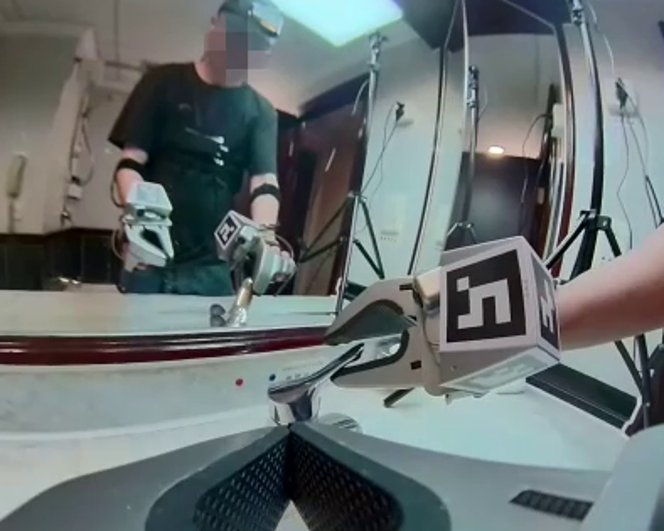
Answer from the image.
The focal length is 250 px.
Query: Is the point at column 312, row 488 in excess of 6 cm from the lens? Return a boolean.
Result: true
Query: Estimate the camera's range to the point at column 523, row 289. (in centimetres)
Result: About 12.6 cm.
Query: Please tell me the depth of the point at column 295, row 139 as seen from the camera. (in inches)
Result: Around 72.3 in.
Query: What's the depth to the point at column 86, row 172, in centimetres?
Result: Estimated at 133.4 cm.
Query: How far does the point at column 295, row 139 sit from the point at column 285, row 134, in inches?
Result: About 3.5 in.
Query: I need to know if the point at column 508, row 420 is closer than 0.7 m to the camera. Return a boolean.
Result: true
